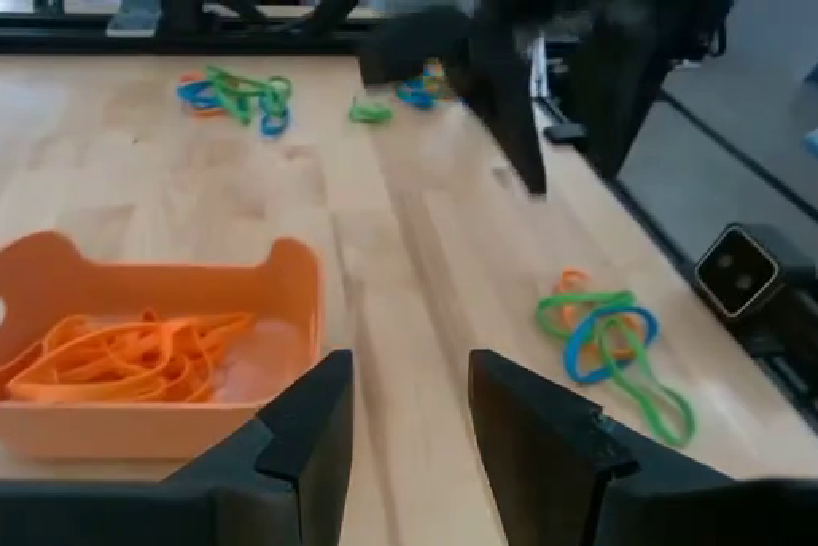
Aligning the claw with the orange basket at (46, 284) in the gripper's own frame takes 17.0 centimeters to the left and 2.9 centimeters down.
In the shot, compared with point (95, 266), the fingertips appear lower.
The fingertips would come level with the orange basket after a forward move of 14.6 centimeters.
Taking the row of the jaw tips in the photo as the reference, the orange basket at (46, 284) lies above it.
